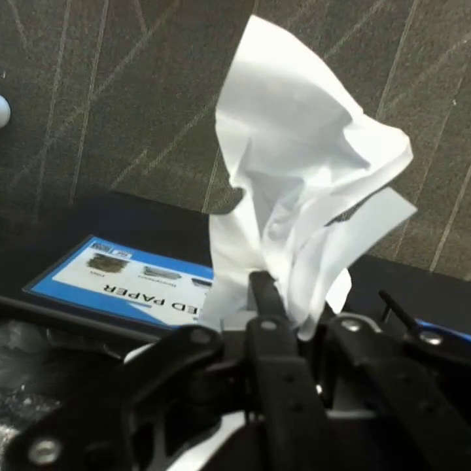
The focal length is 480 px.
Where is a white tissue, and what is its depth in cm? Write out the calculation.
Position in the image: (313, 156)
Opposite edges: (301, 337), (323, 62)
Span in the image = √((323 − 301)² + (337 − 62)²) = 276 px
Real span ≈ 8.4 cm
Depth = focal length × real span ÷ span in the image = 480 × 8.4 ÷ 276 = 14.6 cm
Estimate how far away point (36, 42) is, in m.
1.031
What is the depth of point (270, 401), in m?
0.090
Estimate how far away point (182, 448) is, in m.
0.114
